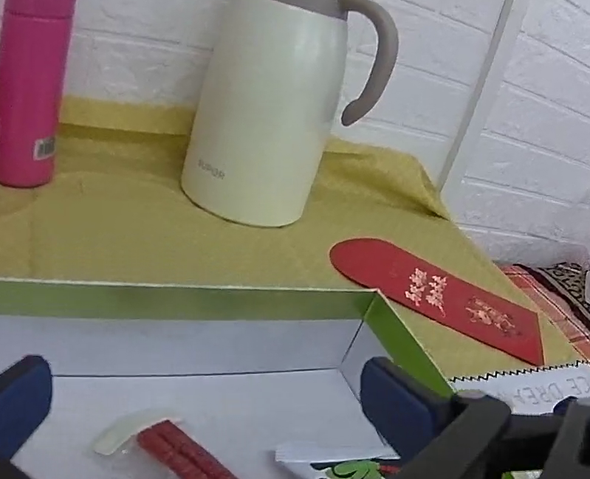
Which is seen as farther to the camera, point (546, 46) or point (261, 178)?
point (546, 46)

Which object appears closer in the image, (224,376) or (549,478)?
(549,478)

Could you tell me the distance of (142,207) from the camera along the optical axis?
498 millimetres

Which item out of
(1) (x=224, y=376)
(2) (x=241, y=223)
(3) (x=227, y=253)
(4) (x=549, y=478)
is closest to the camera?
(4) (x=549, y=478)

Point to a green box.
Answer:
[125,289]

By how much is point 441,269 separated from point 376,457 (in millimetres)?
327

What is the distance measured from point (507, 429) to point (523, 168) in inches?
31.91

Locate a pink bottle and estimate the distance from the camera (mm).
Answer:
(29, 79), 413 mm

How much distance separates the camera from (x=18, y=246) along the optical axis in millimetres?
383

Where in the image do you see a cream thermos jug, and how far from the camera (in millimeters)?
[272,101], 481 millimeters

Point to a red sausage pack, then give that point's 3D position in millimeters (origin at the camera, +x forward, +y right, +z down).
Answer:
(199,459), at (244, -43, 105)

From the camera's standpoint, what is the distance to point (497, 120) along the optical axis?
2.440 feet

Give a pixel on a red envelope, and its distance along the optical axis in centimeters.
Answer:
(442,300), 51.1 centimeters

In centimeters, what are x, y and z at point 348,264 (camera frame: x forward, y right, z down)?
(52.2, 5.1, 2.4)

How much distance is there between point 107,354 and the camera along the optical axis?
0.954 feet

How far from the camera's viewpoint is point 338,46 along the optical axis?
0.48 m

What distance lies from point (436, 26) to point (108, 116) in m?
0.41

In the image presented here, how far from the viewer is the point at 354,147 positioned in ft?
2.19

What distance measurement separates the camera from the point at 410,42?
63.3cm

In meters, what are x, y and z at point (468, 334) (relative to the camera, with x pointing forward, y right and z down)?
(0.475, 0.158, 0.085)

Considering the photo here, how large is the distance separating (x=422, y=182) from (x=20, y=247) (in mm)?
513

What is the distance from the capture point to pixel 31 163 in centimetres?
44.9

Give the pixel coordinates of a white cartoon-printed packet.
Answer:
[346,470]
